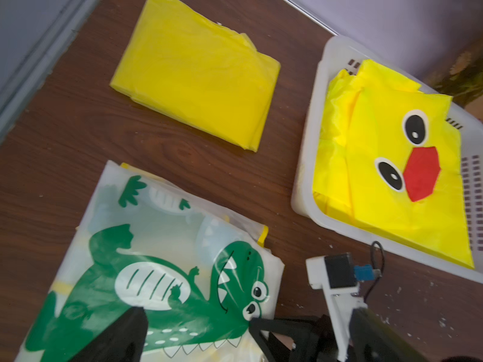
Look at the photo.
Distance of the basket at pixel 344,53 from the lens?
(A) 42.9 cm
(B) 21.6 cm
(C) 60.4 cm
(D) 30.4 cm
D
What would it take, sideways and vertically, for the arm to point at the basket at pixel 344,53?
(A) 14.3 cm to the right and 12.6 cm down
(B) 14.3 cm to the left and 12.6 cm down
(C) 14.3 cm to the left and 12.6 cm up
(D) 14.3 cm to the right and 12.6 cm up
D
